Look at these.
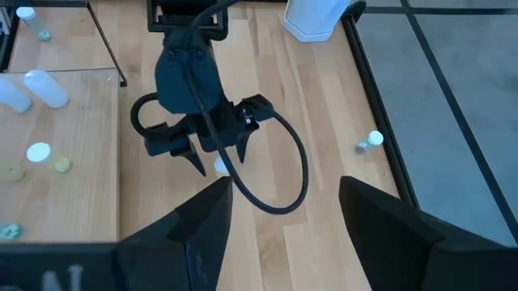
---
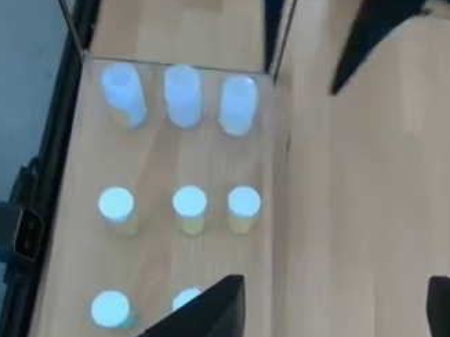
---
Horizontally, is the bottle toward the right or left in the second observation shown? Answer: left
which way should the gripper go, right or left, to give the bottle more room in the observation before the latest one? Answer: right
